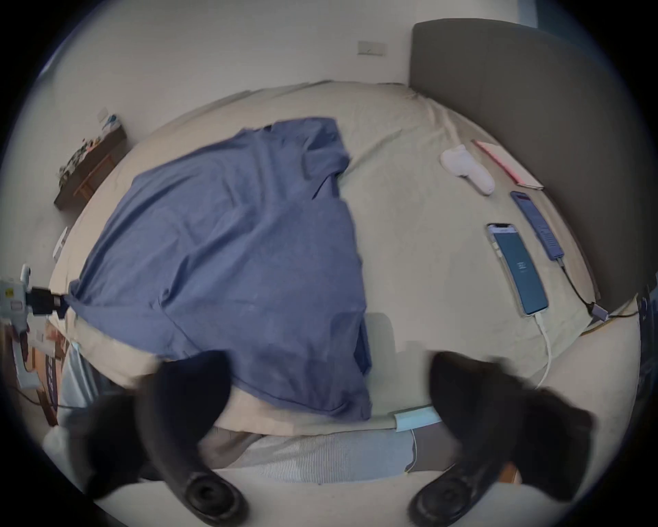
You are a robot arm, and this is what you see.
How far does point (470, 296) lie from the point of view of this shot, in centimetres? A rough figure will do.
18 cm

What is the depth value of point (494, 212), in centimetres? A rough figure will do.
25 cm

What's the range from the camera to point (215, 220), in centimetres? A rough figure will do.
25 cm

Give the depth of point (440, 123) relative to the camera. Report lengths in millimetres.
451 mm

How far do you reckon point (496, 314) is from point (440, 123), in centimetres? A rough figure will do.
61 cm

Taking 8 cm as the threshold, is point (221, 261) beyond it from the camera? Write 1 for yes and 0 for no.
1

